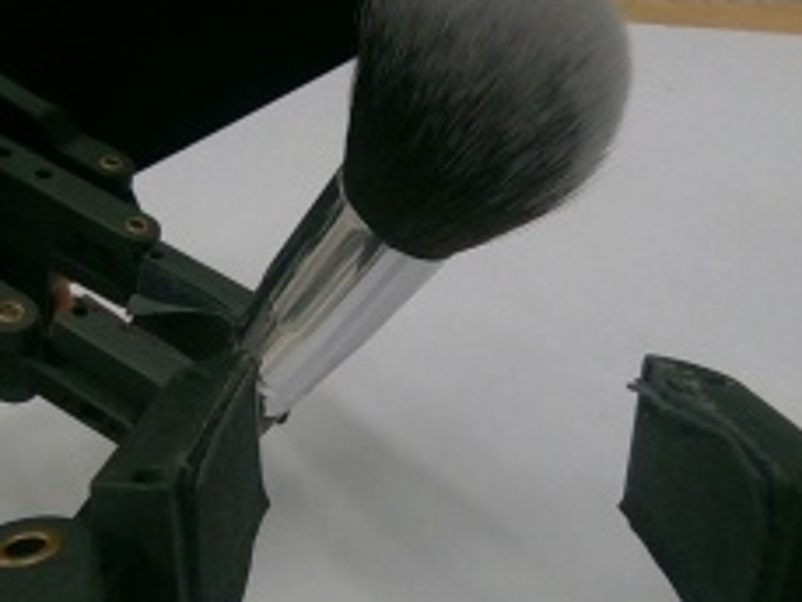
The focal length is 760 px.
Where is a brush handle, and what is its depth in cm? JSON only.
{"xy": [341, 281], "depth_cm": 11.5}
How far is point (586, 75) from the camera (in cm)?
8.5
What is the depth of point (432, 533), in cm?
21.7
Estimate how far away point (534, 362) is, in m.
0.261
